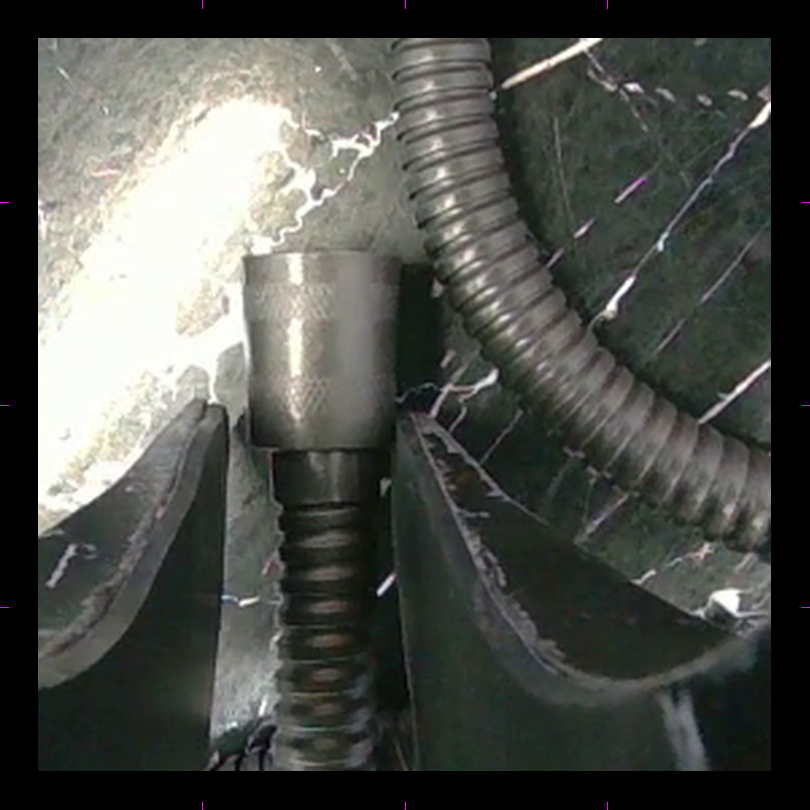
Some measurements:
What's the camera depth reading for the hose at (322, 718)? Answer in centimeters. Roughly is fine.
I'd say 14 cm.
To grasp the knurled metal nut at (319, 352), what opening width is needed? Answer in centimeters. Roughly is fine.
Looks like 2 cm.
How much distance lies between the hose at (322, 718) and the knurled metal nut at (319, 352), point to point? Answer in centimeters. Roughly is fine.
I'd say 5 cm.
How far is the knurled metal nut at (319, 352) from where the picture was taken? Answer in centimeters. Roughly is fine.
It's 14 cm away.
